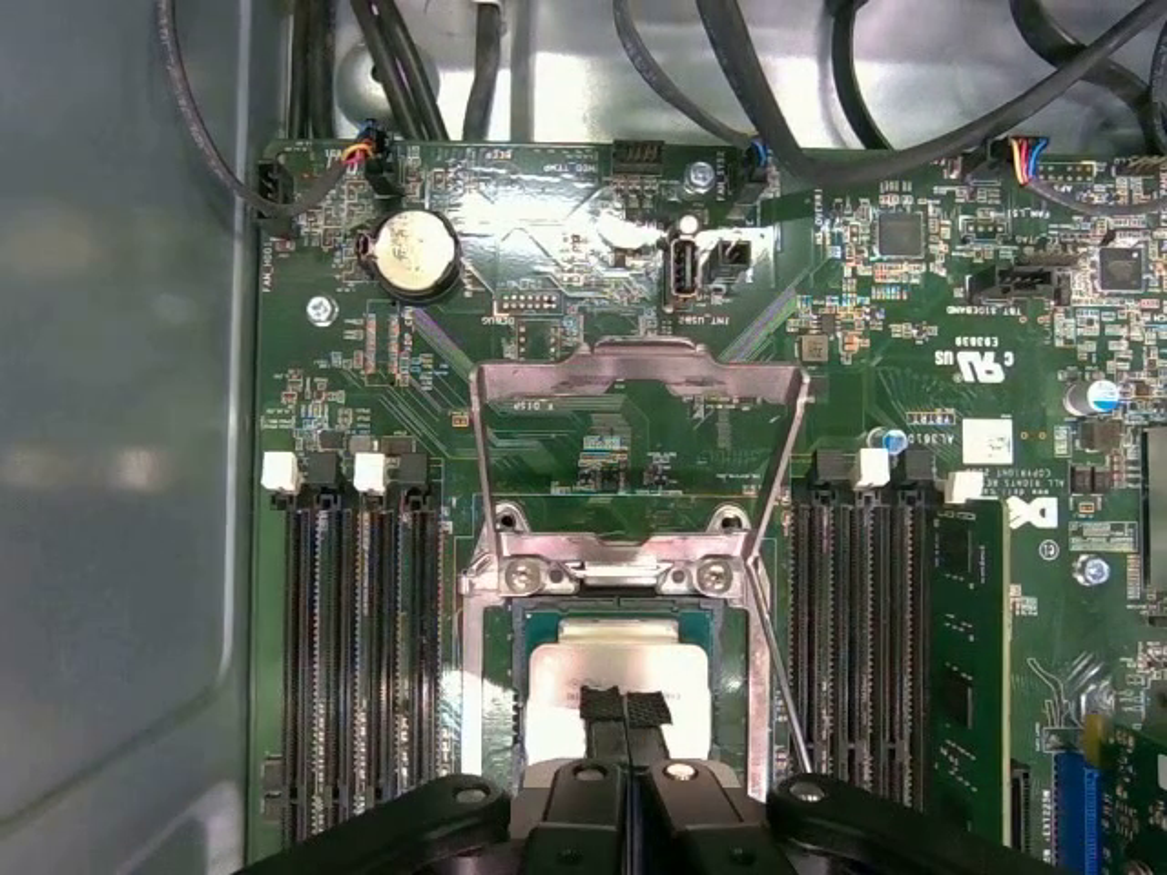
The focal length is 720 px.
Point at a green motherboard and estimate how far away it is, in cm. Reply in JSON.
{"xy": [961, 578], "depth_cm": 16.3}
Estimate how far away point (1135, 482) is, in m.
0.18
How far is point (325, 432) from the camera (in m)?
0.18
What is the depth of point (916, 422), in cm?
18.4
